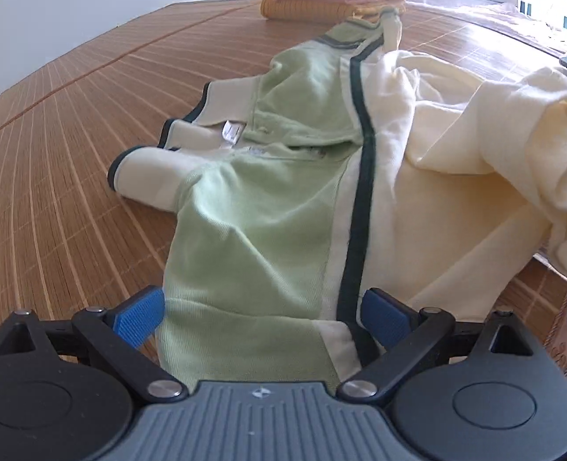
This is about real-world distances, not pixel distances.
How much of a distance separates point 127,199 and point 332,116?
0.17m

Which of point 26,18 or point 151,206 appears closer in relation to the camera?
point 151,206

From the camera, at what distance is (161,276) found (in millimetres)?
181

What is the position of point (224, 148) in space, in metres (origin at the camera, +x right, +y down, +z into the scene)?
(-0.045, -0.063, 0.246)

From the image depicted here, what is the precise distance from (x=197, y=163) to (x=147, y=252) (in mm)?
67

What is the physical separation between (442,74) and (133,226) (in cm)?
29.8

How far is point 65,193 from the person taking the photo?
10.06 inches

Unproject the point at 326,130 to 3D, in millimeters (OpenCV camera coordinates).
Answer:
(32, -73, 233)

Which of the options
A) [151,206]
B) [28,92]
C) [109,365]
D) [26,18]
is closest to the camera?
[109,365]

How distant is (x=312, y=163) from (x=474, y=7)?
7.291ft

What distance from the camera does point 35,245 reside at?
0.22 meters

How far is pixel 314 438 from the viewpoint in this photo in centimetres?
4.8

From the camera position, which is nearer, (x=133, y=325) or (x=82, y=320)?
(x=82, y=320)

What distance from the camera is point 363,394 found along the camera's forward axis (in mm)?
59

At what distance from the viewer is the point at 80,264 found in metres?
0.20

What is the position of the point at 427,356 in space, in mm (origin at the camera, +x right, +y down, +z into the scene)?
(36, 32, 72)

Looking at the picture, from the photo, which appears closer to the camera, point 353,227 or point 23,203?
point 353,227

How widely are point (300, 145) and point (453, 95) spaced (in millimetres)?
155

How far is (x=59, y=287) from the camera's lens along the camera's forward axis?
18.4 cm

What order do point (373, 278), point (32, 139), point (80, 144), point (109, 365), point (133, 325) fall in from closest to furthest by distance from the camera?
point (109, 365) → point (133, 325) → point (373, 278) → point (80, 144) → point (32, 139)

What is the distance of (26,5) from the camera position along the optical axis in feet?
2.76

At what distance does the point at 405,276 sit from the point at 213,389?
114 mm

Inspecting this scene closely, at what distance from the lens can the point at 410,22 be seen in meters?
0.45
